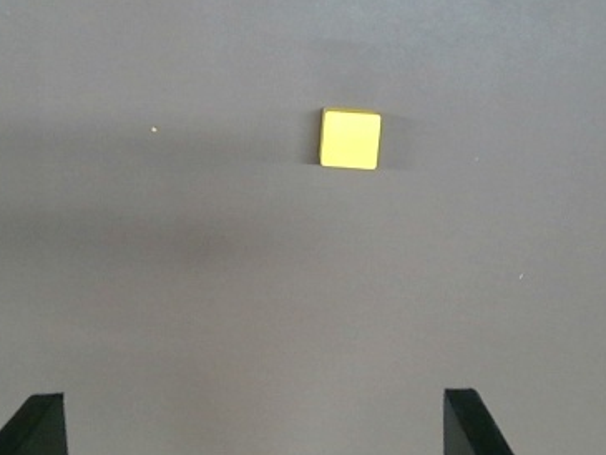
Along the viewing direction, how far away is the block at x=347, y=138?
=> roughly 0.565 meters
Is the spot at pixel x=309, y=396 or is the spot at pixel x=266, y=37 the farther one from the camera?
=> the spot at pixel x=309, y=396
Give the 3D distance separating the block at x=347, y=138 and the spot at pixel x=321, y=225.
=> roughly 0.104 meters
